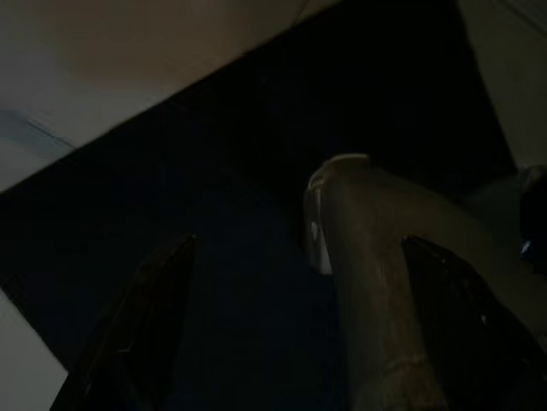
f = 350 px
Query: Depth reading at the spot at pixel (52, 113)?
Result: 22.1 in.
Query: Depth reading at the spot at pixel (120, 376)?
Result: 2.6 in.
Query: Depth reading at the spot at pixel (41, 346)?
Result: 24.5 in.
Query: Depth reading at the spot at pixel (16, 263)?
Result: 23.7 in.
Query: Depth reading at the spot at pixel (106, 341)?
Result: 2.6 in.
Query: Depth reading at the spot at pixel (40, 322)?
Result: 24.3 in.
